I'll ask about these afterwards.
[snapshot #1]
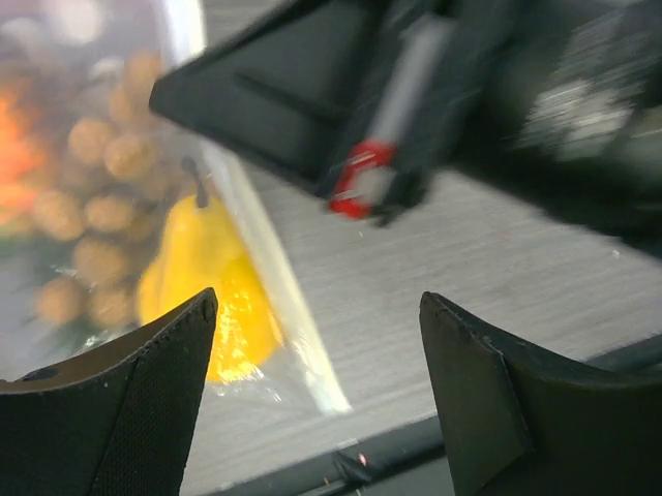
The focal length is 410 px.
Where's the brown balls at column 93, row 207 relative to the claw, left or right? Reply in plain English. It's left for the brown balls at column 93, row 207.
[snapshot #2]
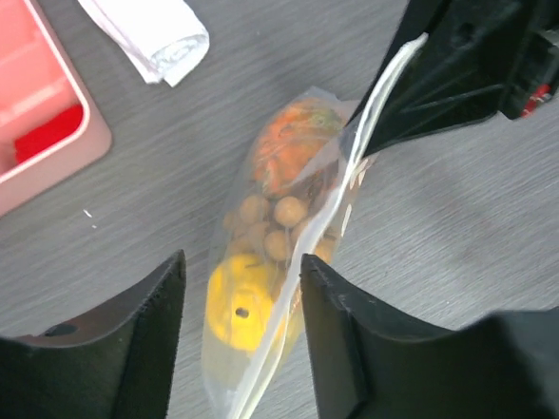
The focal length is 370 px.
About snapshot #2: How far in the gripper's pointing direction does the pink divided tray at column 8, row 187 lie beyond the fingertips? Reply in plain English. Roughly 0.176 m.
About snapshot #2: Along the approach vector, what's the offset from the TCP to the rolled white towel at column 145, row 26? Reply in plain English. It's 0.321 m.
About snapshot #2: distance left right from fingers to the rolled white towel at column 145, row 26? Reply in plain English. Maybe 0.110 m to the left.
